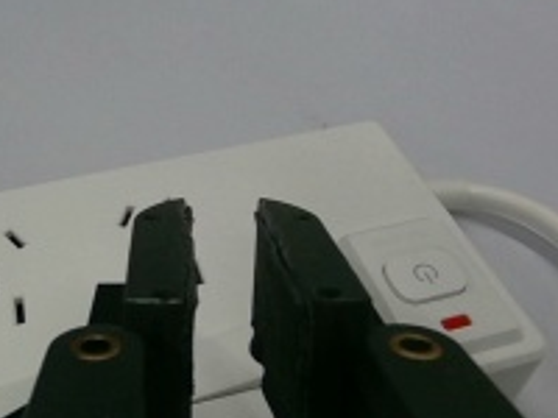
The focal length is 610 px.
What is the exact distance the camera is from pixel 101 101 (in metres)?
0.23

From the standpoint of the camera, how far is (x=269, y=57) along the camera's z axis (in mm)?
259

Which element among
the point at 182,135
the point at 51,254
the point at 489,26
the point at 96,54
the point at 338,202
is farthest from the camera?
the point at 489,26

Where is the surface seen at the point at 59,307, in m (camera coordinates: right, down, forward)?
(-0.052, 0.024, 0.137)

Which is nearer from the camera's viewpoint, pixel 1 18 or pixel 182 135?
pixel 182 135

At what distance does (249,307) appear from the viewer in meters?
0.14

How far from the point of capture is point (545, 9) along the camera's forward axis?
29.6 centimetres

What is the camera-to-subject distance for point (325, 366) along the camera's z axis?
78 millimetres

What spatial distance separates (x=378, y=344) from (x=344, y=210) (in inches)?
3.72

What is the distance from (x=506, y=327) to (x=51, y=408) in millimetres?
112

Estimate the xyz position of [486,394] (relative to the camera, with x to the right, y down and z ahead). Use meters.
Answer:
(0.021, 0.019, 0.067)

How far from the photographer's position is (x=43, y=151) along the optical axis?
209 mm

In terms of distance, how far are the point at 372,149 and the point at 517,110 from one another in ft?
0.28

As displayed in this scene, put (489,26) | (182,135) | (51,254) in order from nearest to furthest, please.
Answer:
(51,254)
(182,135)
(489,26)

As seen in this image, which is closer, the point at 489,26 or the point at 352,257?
the point at 352,257

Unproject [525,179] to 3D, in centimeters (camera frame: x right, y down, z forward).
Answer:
(8.0, -1.0, 21.8)

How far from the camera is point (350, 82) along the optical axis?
25.0 cm

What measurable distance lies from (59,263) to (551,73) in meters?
0.21

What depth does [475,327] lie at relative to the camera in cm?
14.3

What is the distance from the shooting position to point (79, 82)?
0.24 meters

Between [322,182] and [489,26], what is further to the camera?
[489,26]

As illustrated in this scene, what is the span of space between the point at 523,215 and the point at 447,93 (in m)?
0.07

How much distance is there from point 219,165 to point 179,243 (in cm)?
8.8
